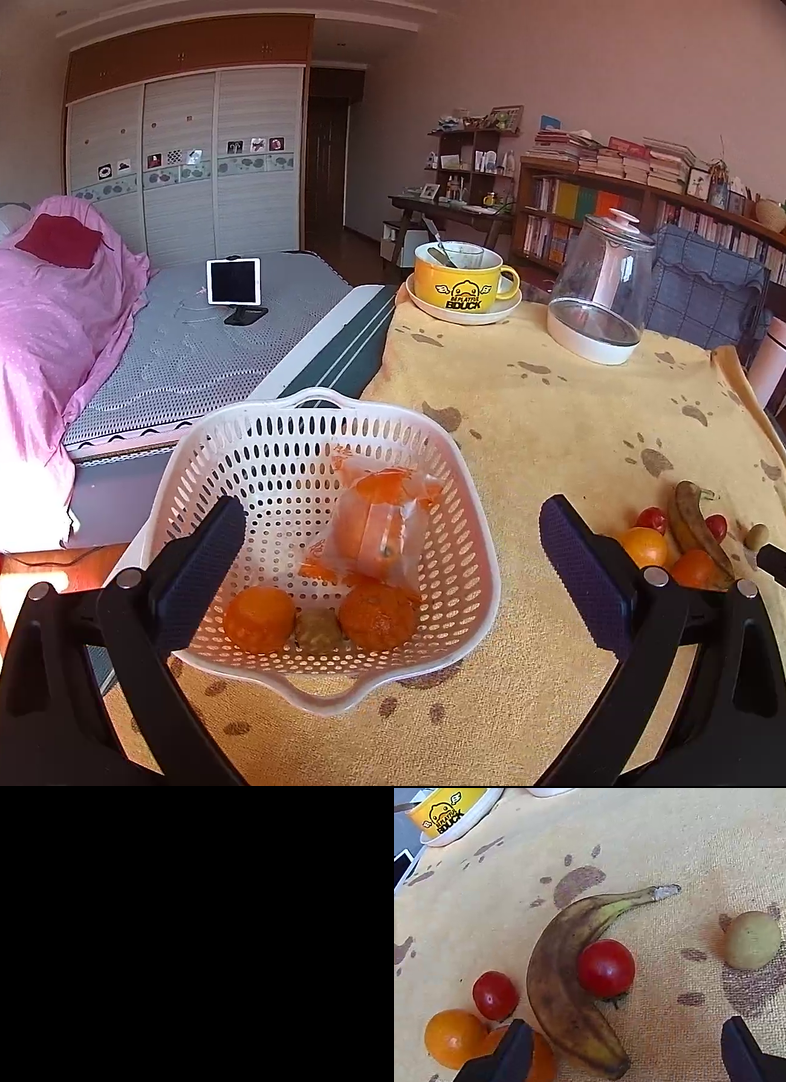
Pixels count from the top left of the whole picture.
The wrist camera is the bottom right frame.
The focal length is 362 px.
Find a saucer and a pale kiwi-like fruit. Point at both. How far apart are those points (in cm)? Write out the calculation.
Saucer: pixel (479, 813), depth ≈ 46.6 cm
Pale kiwi-like fruit: pixel (752, 938), depth ≈ 15.1 cm
Difference in the image plane ≈ 31.5 cm
Depth difference = 46.6 - 15.1 = 31.5 cm
Distance = sqrt(difference in the image plane^2 + depth difference^2) = sqrt(31.5^2 + 31.5^2) = 44.5 cm
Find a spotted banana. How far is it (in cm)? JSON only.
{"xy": [572, 978], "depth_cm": 18.1}
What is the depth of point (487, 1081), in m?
0.08
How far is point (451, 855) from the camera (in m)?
0.46
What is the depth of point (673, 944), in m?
0.19
